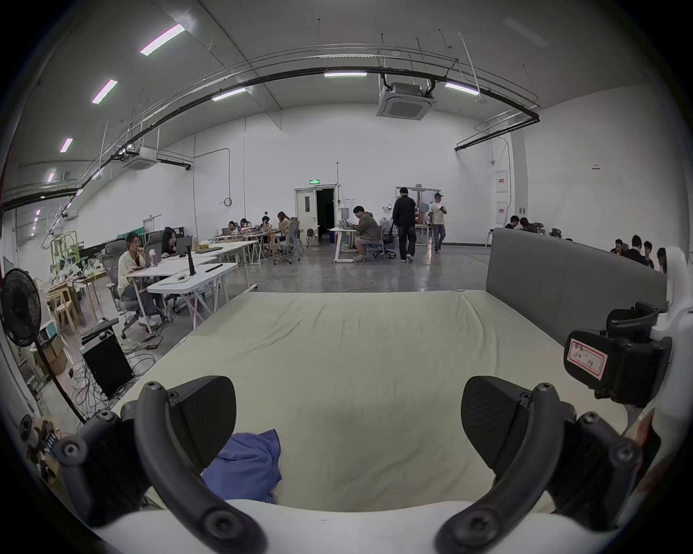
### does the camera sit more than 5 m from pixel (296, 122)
yes

